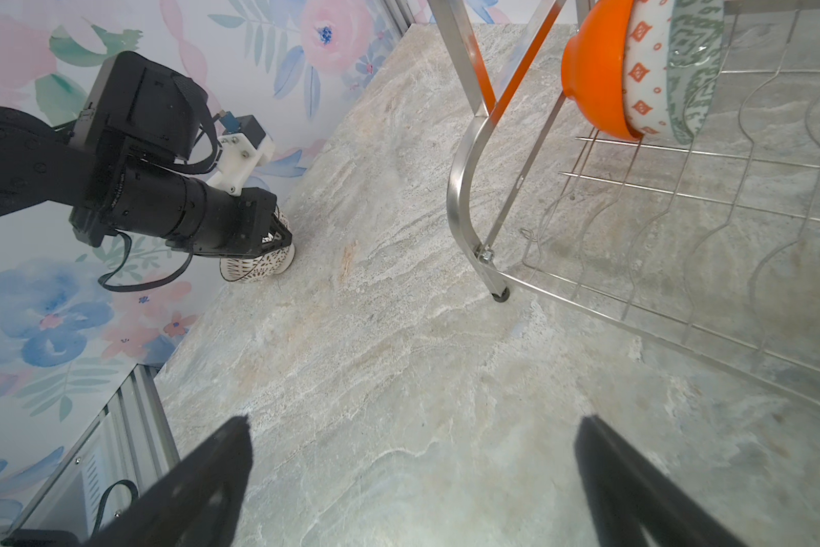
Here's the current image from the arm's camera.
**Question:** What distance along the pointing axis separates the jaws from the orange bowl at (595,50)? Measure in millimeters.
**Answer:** 203 mm

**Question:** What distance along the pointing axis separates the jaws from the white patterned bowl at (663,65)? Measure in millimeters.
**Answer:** 167 mm

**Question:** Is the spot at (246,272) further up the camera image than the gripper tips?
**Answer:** Yes

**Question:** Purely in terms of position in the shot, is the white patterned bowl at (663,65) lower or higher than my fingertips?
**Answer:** Higher

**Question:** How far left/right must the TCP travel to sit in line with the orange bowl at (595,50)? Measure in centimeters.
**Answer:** Right 12.8 cm

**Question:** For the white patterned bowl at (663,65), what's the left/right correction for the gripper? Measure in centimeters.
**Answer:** Right 15.4 cm

